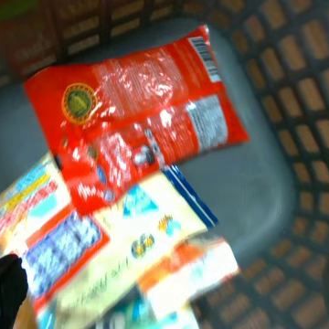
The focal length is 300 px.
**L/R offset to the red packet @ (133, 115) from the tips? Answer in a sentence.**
Seen from the wrist camera, the red packet @ (133, 115) is offset from the fingertips by 3.0 centimeters left.

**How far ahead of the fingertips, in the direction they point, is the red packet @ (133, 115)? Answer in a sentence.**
The forward offset of the red packet @ (133, 115) from the gripper's fingertips along the tool axis is 14.4 centimeters.

